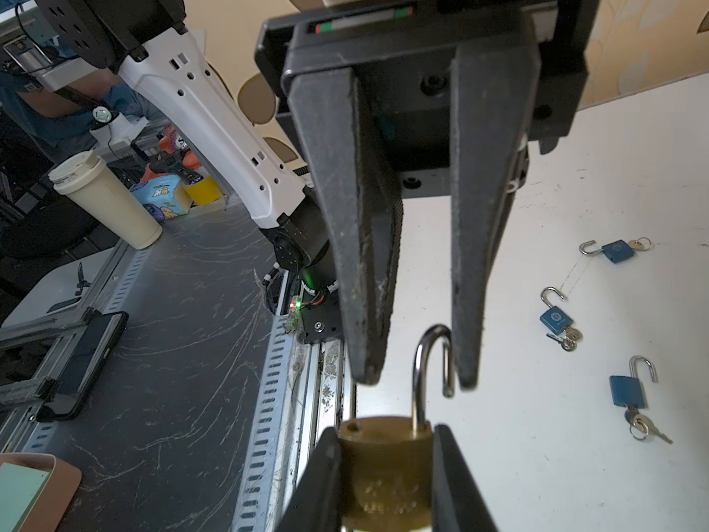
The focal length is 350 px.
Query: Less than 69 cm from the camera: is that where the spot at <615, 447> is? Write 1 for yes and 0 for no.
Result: 1
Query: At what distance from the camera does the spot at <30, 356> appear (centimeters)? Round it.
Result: Estimated at 70 cm.
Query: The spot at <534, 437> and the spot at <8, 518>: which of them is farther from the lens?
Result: The spot at <8, 518> is further away.
